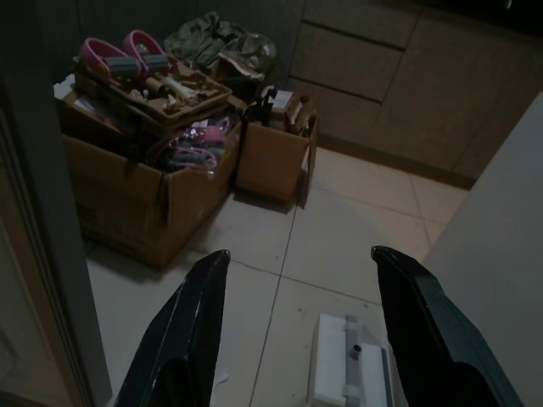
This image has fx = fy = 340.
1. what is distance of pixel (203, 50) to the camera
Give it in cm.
116.1
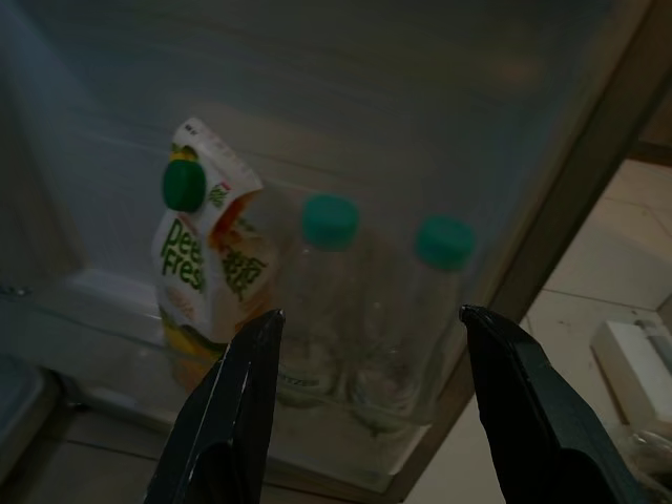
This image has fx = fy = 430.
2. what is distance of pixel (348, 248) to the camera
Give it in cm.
20.9
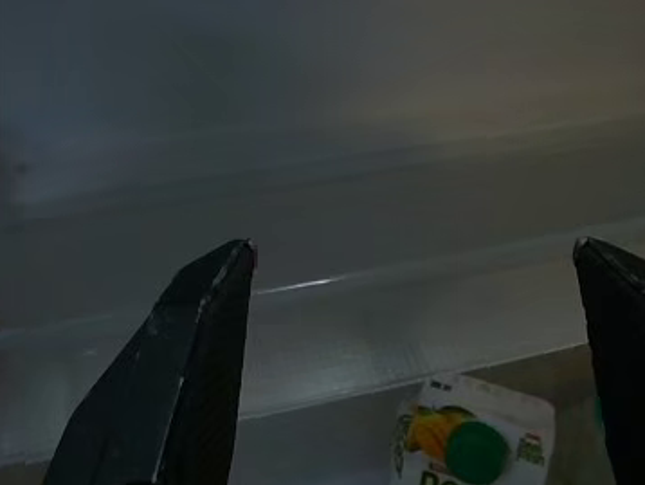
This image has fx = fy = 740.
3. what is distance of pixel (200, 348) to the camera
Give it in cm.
8.5
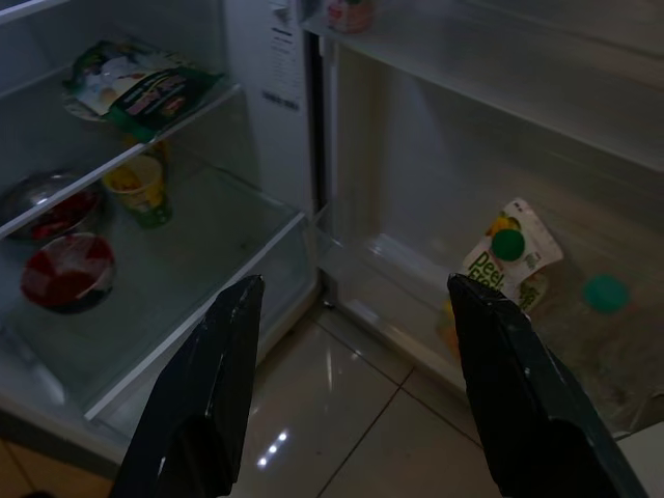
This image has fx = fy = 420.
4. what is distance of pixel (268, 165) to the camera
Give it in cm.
65.4
